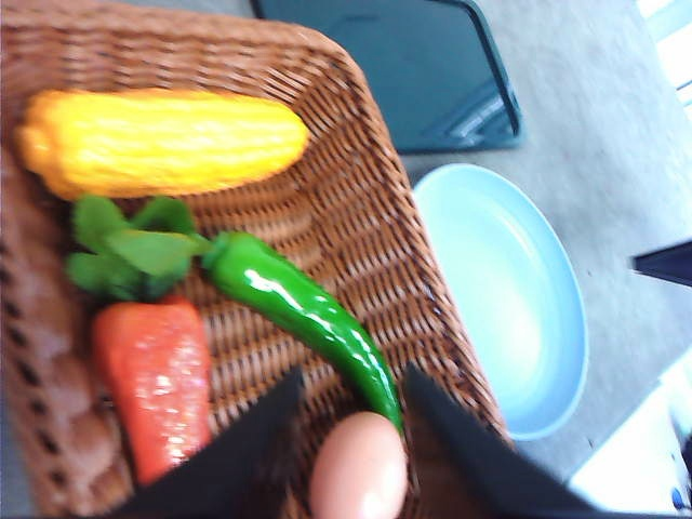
**Tell me if the woven wicker basket near column 373, row 216 is nearer to the camera than 47 centimetres.
(A) Yes
(B) No**
(A) Yes

**what depth is the glossy green pepper near column 308, row 311 at
(A) 37.8 centimetres
(B) 24.0 centimetres**
(B) 24.0 centimetres

**distance from camera to the smooth pinkish egg near column 359, row 471?
(A) 21.9 centimetres
(B) 38.4 centimetres**
(A) 21.9 centimetres

**What distance is there between the spot at pixel column 602, row 480 and the glossy green pepper near column 308, row 311?
(A) 248.5 centimetres
(B) 124.0 centimetres
(C) 61.9 centimetres
(D) 30.9 centimetres**
(D) 30.9 centimetres

**please estimate depth for the spot at pixel column 279, row 462
(A) 4.5 centimetres
(B) 9.2 centimetres
(C) 2.2 centimetres**
(B) 9.2 centimetres

**Depth estimate for the spot at pixel column 14, row 167, please.
(A) 34.4 centimetres
(B) 18.2 centimetres**
(B) 18.2 centimetres

